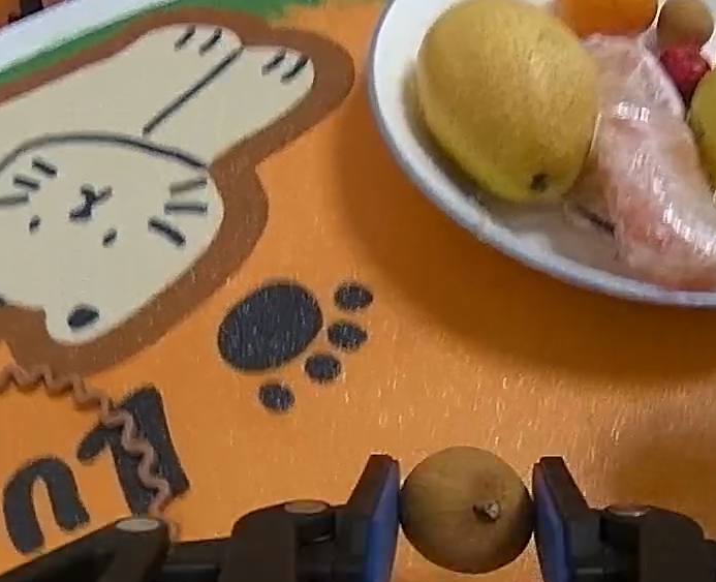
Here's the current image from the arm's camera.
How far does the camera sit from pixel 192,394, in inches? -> 9.8
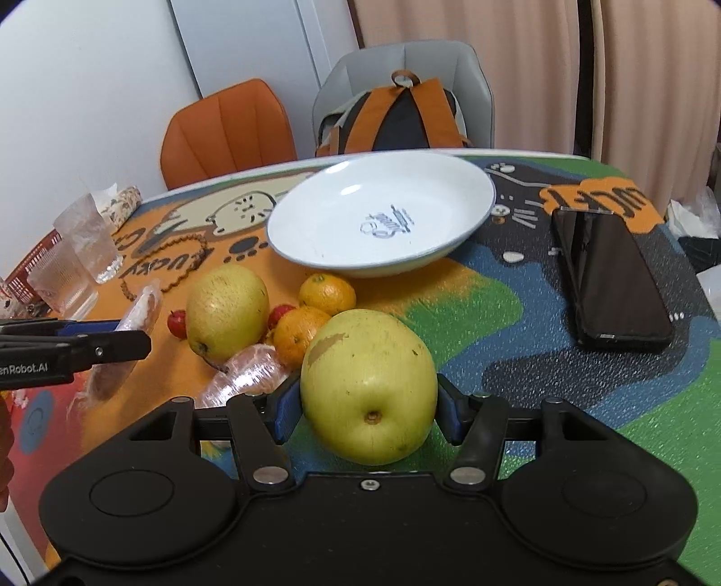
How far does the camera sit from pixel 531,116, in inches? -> 48.1
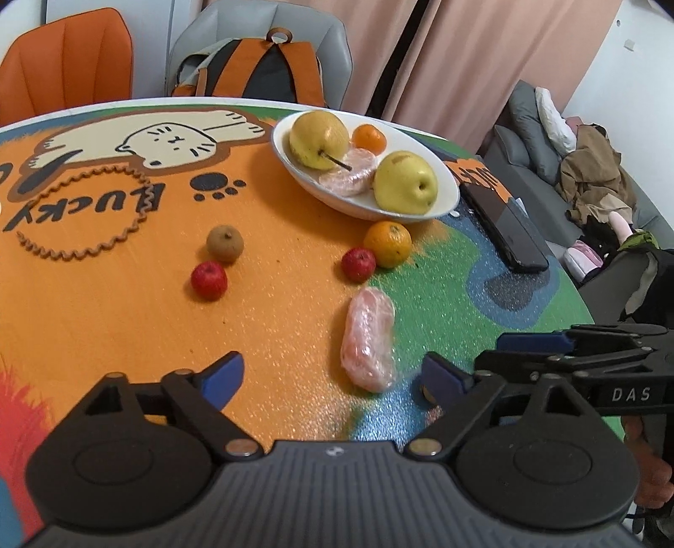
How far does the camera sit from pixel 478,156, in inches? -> 71.8
